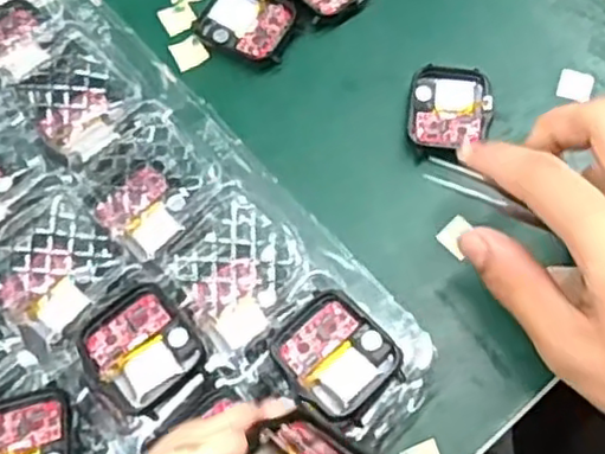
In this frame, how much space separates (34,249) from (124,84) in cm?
8.0

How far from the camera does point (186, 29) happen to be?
396 millimetres

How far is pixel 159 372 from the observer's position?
1.044 ft

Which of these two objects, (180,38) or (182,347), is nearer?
(182,347)

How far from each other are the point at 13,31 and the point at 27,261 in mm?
113

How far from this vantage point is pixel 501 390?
0.326 m

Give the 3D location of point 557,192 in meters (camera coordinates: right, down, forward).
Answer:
(0.092, -0.012, 0.276)

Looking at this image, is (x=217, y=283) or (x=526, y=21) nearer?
(x=217, y=283)

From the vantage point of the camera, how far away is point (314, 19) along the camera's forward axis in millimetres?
387

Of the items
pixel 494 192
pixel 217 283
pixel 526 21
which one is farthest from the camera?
pixel 526 21

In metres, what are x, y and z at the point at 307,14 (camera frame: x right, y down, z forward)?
(0.003, -0.105, 0.388)

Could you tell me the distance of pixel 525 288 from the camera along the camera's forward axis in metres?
0.293

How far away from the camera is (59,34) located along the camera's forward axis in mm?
378

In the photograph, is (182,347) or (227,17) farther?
(227,17)

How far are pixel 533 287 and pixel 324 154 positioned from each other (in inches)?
4.83

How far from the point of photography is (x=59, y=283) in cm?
34.5

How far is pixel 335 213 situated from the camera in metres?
0.359

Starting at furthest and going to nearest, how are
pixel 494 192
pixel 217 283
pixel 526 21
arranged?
pixel 526 21 → pixel 217 283 → pixel 494 192

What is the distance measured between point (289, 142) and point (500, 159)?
0.114 meters

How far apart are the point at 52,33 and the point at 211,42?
70mm

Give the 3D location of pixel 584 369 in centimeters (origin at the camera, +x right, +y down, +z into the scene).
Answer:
(10.2, 5.1, 28.1)

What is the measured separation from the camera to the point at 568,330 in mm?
283

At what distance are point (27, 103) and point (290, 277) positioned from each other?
14.5 cm
